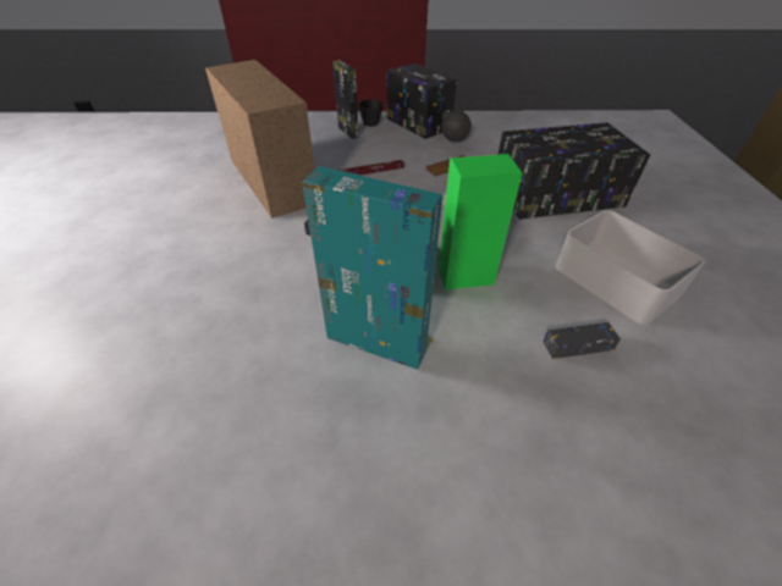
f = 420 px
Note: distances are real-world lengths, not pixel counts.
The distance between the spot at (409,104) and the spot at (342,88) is 132 millimeters.
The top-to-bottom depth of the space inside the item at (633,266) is 52 millimeters.
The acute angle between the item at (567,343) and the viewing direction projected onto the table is 80 deg.
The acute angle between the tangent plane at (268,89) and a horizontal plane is 0 deg.
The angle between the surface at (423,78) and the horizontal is 1 deg.
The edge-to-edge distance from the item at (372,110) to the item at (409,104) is 13 millimeters.
